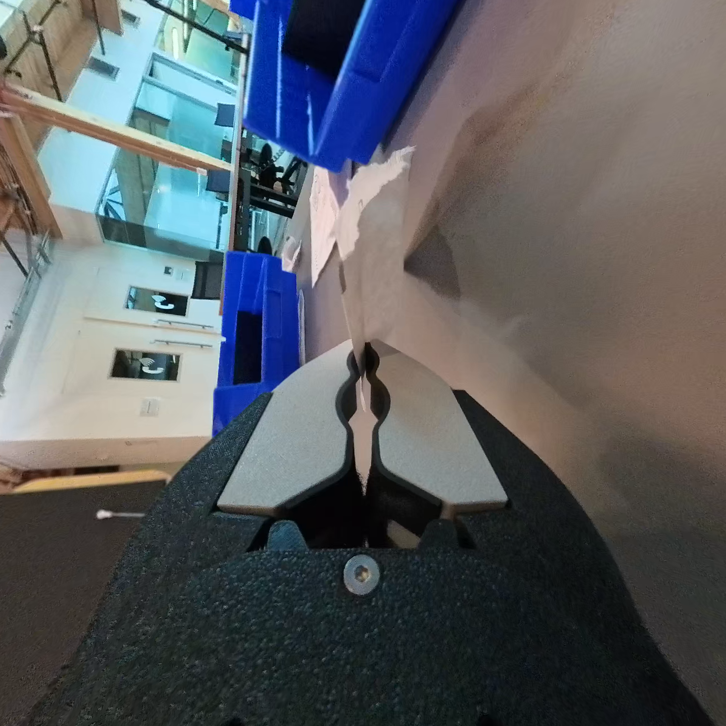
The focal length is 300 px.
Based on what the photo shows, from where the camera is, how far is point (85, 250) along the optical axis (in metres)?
4.62

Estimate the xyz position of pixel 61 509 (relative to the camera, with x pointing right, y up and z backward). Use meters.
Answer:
(-0.443, -0.216, -0.447)

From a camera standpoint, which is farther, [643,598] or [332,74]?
[332,74]

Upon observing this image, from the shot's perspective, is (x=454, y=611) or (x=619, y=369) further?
(x=619, y=369)

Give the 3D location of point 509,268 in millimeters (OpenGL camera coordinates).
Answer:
(67, 43, -140)

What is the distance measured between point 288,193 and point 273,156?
513mm

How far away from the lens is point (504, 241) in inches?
5.65

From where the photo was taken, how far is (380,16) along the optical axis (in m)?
0.18

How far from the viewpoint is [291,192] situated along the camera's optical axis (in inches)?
147.56

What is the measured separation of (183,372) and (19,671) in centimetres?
473.8

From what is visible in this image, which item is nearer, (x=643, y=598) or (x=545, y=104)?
(x=643, y=598)

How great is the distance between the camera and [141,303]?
468.3cm

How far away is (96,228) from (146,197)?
0.90m

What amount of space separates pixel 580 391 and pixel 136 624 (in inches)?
5.20

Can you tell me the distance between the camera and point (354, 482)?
0.751 feet

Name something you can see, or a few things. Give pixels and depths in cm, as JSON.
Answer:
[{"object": "torn white paper scrap", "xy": [373, 244], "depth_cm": 10.3}, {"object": "grey counter", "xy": [569, 196], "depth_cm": 11.9}]

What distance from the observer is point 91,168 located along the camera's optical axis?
179.06 inches

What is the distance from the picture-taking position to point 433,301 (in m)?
0.19
